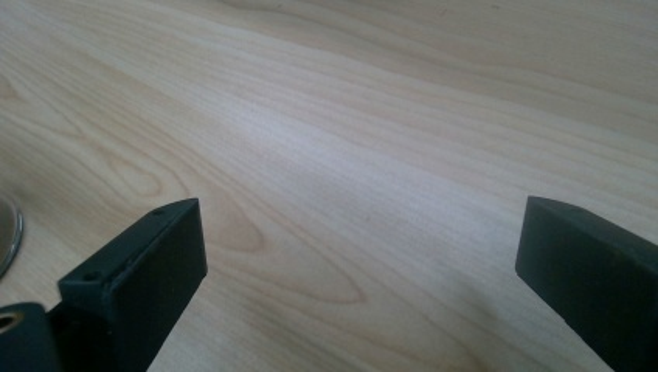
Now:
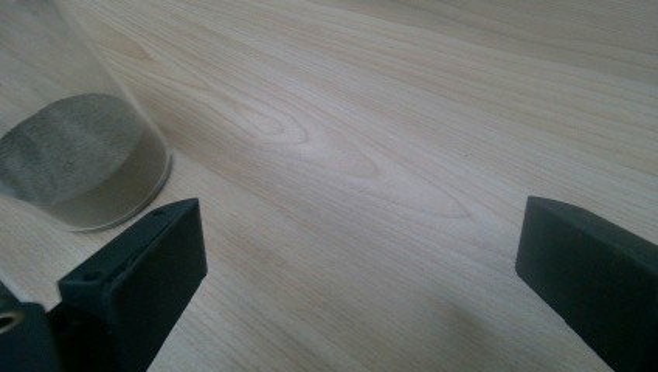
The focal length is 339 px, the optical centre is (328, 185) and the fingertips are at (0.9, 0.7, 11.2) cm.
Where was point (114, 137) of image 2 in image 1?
out of view
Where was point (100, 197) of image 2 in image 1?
out of view
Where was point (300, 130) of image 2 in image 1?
[180, 190]
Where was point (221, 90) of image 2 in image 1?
[96, 138]
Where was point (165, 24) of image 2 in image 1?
[41, 51]
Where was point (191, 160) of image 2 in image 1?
[47, 233]
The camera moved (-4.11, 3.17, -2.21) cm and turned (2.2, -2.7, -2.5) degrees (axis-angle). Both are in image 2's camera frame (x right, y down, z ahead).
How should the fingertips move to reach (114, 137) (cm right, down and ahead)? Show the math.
Match in image 1: out of view, so can't triangulate
Depth by eye ≈ 12.3 cm
Right of the camera = (x - centre x) * depth / focal length = (114 - 328) * 12.3 / 339 = -7.8 cm
Down from the camera = (y - centre y) * depth / focal length = (137 - 185) * 12.3 / 339 = -1.7 cm
Offset = (right, down, depth) - fingertips = (-7.8, -1.7, 12.3) - (0.9, 0.7, 11.2) = (-8.7, -2.4, 1.1) cm
Between the fingers? no
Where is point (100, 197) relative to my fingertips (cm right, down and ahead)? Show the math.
Match in image 1: out of view, so can't triangulate
Depth by eye ≈ 12.8 cm
Right of the camera = (x - centre x) * depth / focal length = (100 - 328) * 12.8 / 339 = -8.6 cm
Down from the camera = (y - centre y) * depth / focal length = (197 - 185) * 12.8 / 339 = 0.5 cm
Offset = (right, down, depth) - fingertips = (-8.6, 0.5, 12.8) - (0.9, 0.7, 11.2) = (-9.5, -0.2, 1.6) cm
Between the fingers? no
